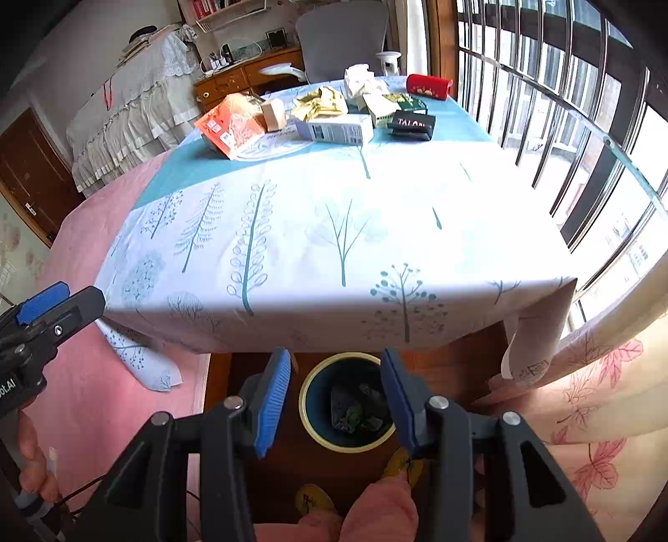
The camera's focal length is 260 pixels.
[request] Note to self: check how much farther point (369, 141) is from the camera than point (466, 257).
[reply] It's 4.5 inches farther away.
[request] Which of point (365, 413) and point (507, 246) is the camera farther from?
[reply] Point (365, 413), I'd say.
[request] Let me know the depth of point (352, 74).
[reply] The camera is 13.2 inches from point (352, 74).
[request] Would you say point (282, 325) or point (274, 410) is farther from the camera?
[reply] Point (282, 325), it's more distant.
